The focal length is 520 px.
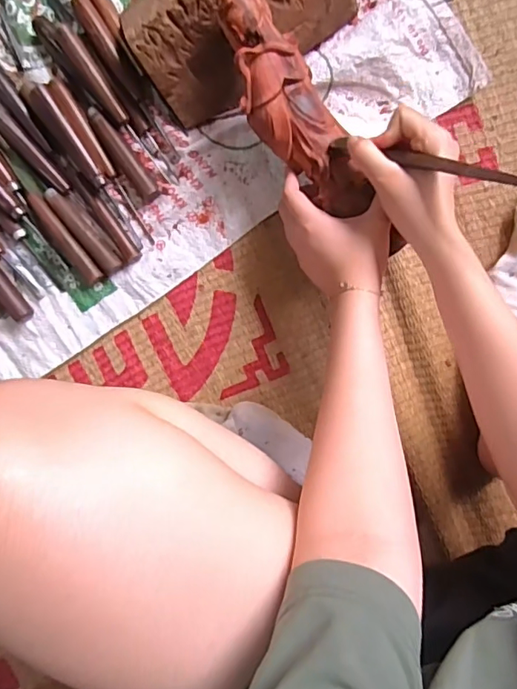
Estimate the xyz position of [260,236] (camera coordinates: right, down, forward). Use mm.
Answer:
(3, -117, 558)

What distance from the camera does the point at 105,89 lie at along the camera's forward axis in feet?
1.725

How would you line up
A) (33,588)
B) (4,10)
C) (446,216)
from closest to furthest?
1. (33,588)
2. (446,216)
3. (4,10)

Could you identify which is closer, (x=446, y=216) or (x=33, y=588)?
(x=33, y=588)

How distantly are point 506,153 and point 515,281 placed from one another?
0.130 meters

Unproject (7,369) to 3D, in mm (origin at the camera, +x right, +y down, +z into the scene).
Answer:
(-287, 28, 614)

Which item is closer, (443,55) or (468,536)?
(443,55)

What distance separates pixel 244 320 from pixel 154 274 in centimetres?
10.9

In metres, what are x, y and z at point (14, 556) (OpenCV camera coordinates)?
(-0.110, 0.096, 0.244)

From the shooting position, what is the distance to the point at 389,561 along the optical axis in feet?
0.954

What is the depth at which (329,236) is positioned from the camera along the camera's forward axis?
0.447 meters

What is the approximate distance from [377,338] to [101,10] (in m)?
0.424

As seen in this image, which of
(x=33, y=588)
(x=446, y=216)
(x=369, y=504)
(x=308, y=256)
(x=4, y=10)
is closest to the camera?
(x=33, y=588)

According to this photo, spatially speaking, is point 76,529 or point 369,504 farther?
point 369,504

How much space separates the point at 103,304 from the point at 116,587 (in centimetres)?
37.5

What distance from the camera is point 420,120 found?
1.291 ft

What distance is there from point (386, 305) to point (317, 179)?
159 millimetres

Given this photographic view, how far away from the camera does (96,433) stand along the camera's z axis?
0.918 feet

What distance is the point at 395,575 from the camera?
11.27 inches

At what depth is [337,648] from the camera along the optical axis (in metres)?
0.244

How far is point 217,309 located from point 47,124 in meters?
0.258

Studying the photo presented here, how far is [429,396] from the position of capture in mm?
561

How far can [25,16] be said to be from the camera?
1.773 ft
